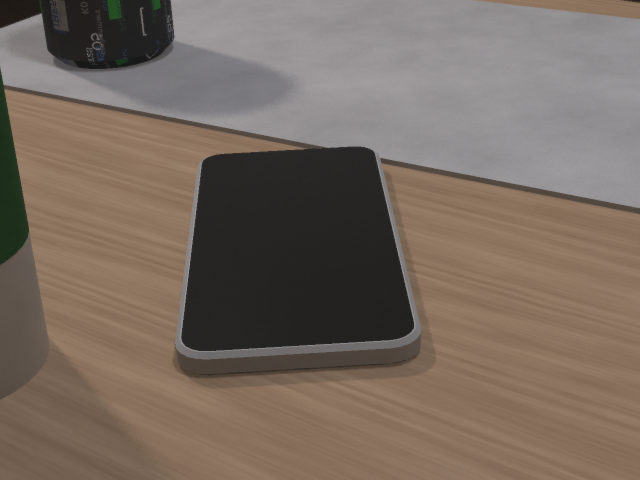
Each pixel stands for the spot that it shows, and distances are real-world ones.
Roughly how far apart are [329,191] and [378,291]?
0.077m

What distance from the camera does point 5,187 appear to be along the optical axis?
12.13 inches

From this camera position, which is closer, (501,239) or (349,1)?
(501,239)

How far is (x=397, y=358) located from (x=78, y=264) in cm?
12.8

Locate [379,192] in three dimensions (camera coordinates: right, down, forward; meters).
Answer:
(0.022, -0.018, 0.418)

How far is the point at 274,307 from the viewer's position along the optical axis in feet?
1.136

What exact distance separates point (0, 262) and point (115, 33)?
0.915 ft

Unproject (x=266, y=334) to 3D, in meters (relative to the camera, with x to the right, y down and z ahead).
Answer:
(-0.016, 0.028, 0.333)

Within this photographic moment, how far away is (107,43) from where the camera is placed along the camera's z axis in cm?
56.8

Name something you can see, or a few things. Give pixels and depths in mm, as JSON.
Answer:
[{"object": "phone", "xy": [294, 265], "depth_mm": 370}]

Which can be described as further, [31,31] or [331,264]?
[31,31]

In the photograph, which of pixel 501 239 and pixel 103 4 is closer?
pixel 501 239

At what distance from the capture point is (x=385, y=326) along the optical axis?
33.4 centimetres

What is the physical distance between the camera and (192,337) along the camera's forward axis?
33.3 cm

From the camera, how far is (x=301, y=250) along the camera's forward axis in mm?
379

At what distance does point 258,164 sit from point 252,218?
0.048 meters

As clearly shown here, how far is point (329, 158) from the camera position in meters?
0.448

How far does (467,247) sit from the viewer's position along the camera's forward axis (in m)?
0.394
